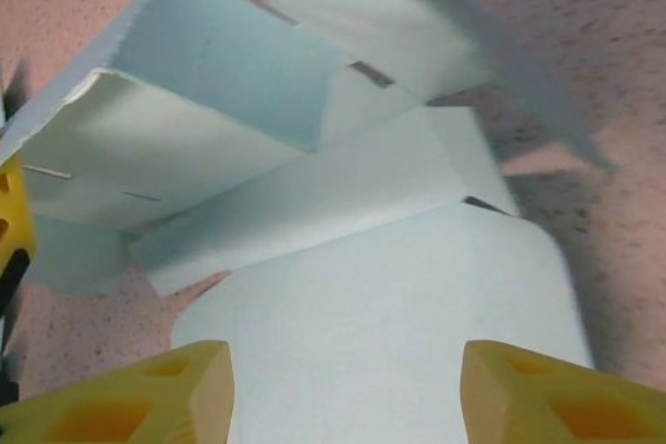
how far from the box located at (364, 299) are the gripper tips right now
5.7 inches
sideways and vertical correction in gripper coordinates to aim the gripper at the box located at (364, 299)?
right: 0.4 inches and down: 3.3 inches
